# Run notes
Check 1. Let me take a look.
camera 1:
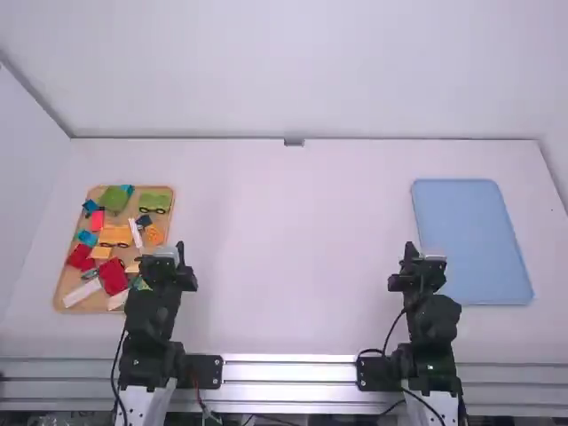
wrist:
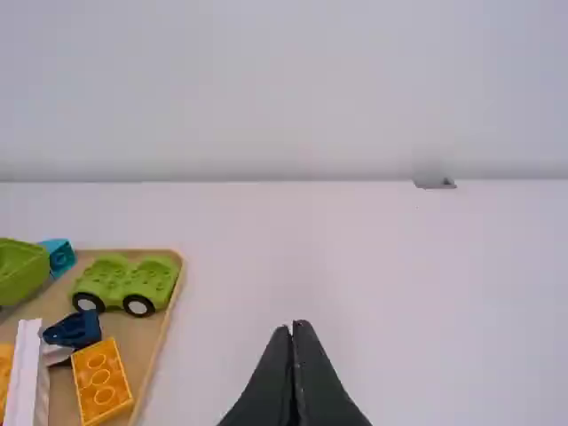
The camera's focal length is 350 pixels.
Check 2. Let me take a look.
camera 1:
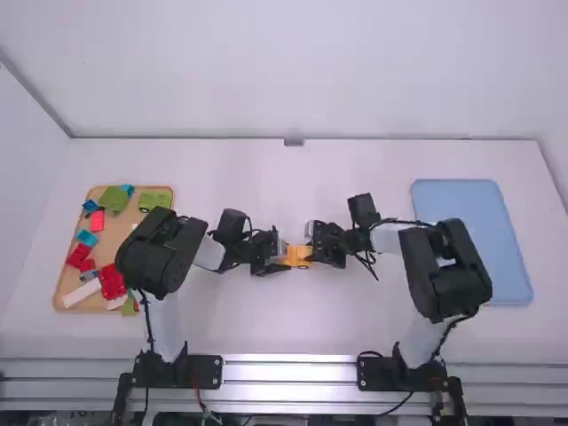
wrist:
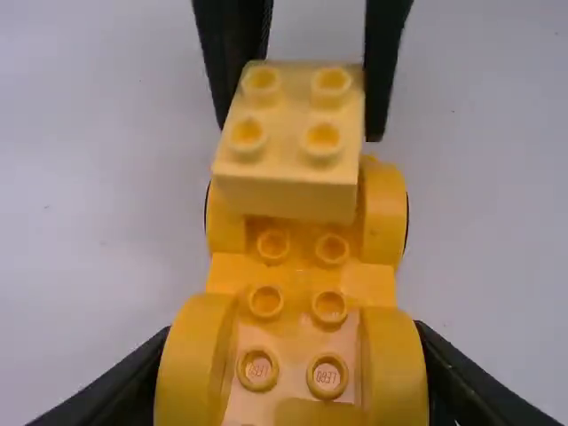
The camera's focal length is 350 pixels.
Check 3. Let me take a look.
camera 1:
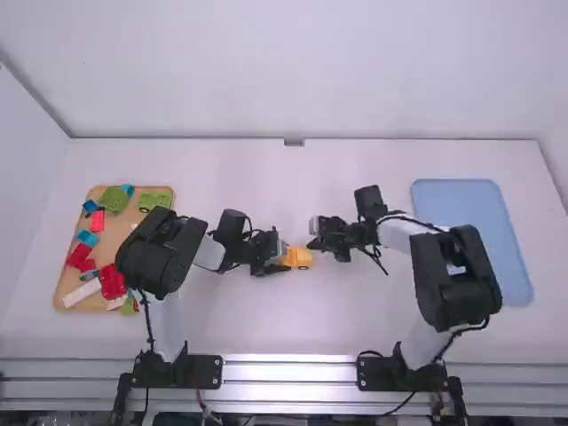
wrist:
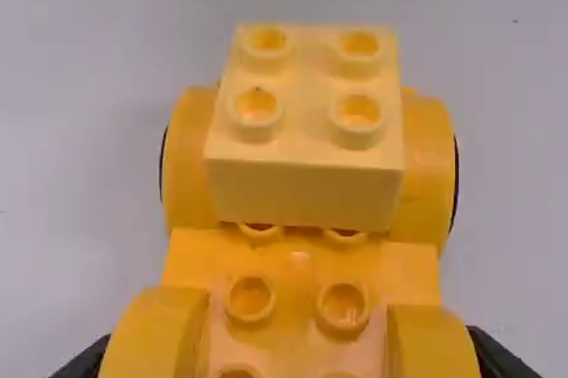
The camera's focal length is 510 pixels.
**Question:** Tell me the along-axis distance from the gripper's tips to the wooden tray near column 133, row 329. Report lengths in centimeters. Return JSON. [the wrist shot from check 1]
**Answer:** {"result_cm": 16.7}

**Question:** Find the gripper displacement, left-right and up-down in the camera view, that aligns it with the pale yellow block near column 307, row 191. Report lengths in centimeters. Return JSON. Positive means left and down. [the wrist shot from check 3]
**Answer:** {"left_cm": -0.3, "down_cm": -3.3}

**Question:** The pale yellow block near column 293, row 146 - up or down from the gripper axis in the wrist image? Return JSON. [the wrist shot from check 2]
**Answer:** {"result": "up"}

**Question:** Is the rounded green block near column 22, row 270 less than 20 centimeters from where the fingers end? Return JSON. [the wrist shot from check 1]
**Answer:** {"result": false}

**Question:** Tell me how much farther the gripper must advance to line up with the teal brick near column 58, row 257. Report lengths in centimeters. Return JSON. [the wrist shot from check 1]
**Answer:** {"result_cm": 24.0}

